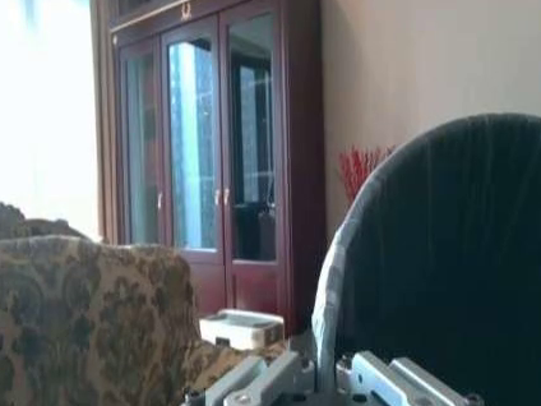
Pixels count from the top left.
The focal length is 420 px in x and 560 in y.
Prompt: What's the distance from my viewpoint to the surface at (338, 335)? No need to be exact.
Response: 18cm

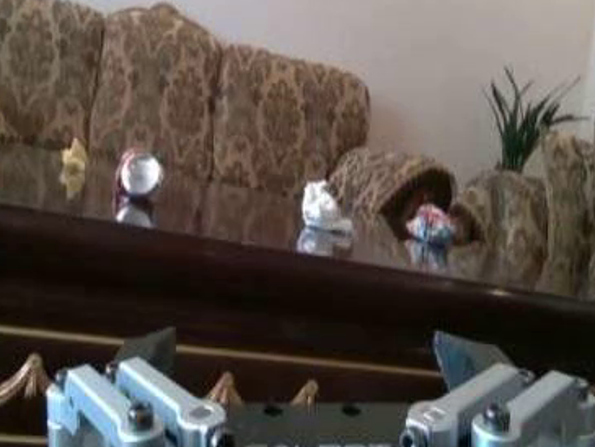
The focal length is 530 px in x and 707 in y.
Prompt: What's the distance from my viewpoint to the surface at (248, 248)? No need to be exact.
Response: 64cm

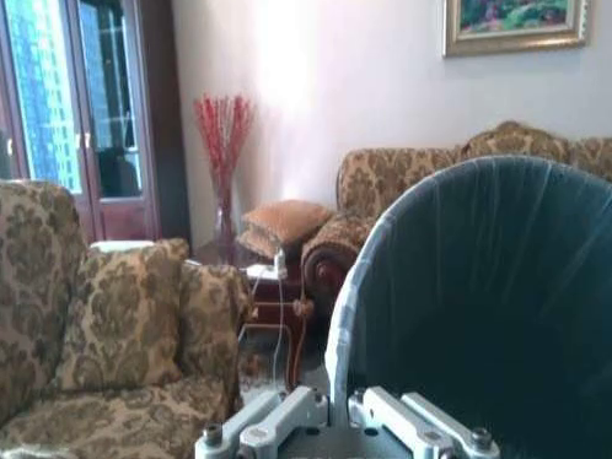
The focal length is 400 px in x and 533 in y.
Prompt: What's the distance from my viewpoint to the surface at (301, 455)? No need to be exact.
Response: 13cm

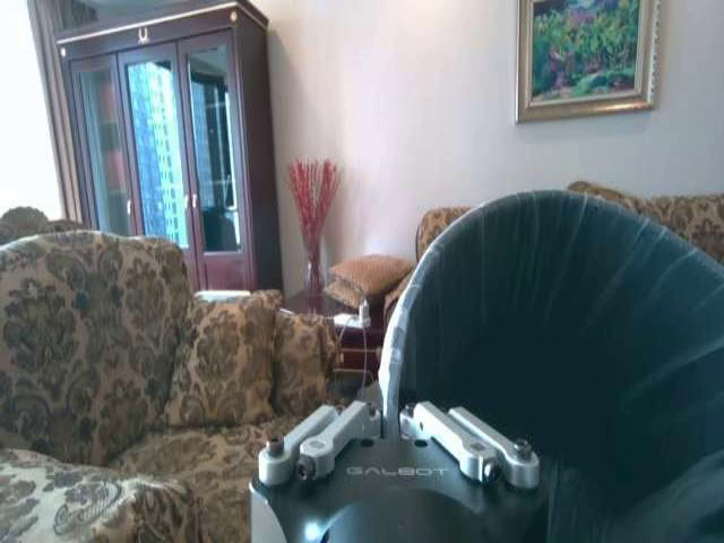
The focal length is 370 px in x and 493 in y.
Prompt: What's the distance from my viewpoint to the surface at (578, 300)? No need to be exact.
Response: 25cm

